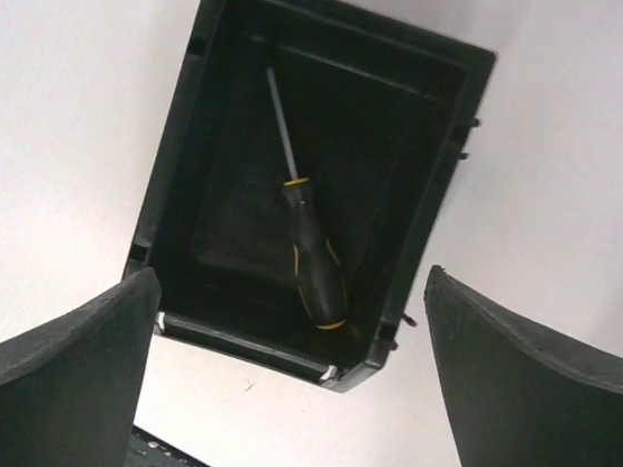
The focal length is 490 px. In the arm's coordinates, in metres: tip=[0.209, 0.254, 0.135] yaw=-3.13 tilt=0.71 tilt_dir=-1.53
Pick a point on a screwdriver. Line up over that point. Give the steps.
Screwdriver: at (311, 258)
Spot straight below the gripper: (298, 222)
Offset right in the picture: about 0.006 m
Offset up in the picture: about -0.018 m
Picture right, in the arm's axes = (cos(yaw), sin(yaw)) = (cos(-3.13), sin(-3.13)) = (-1.000, -0.012)
Picture up, in the arm's axes = (-sin(yaw), cos(yaw)) = (0.012, -1.000)
Move = offset right * picture right + offset up * picture up = 0.006 * (-1.000, -0.012) + (-0.018) * (0.012, -1.000) = (-0.006, 0.018) m
Goal = tip + move = (0.209, 0.254) + (-0.006, 0.018) = (0.203, 0.272) m
Distance to move = sqrt((-0.006)^2 + 0.018^2) = 0.019 m
Lined up already (within 0.02 m)? 0.019 < 0.02, so yes
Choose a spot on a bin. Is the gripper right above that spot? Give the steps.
Bin: at (174, 158)
Spot straight below the gripper: (298, 222)
Offset right in the picture: about -0.052 m
Offset up in the picture: about 0.035 m
Picture right, in the arm's axes = (cos(yaw), sin(yaw)) = (cos(-3.13), sin(-3.13)) = (-1.000, -0.012)
Picture up, in the arm's axes = (-sin(yaw), cos(yaw)) = (0.012, -1.000)
Move = offset right * picture right + offset up * picture up = -0.052 * (-1.000, -0.012) + 0.035 * (0.012, -1.000) = (0.052, -0.034) m
Goal = tip + move = (0.209, 0.254) + (0.052, -0.034) = (0.261, 0.220) m
Distance to move = sqrt(0.052^2 + (-0.034)^2) = 0.062 m
Lined up (within 0.02 m)? 0.062 >= 0.02, so no
